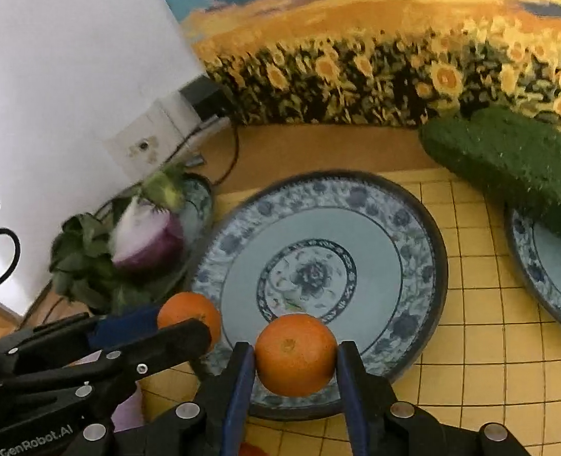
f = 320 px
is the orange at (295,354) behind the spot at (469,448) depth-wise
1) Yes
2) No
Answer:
1
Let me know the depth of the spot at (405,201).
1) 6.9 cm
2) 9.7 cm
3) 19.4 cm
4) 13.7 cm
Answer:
3
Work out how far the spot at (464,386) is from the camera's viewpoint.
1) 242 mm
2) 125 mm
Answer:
2
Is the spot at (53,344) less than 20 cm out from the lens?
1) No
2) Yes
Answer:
2
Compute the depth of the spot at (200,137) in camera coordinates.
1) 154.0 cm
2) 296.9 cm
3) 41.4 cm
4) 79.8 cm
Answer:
3
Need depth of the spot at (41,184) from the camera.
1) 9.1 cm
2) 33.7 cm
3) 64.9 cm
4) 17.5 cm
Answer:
2
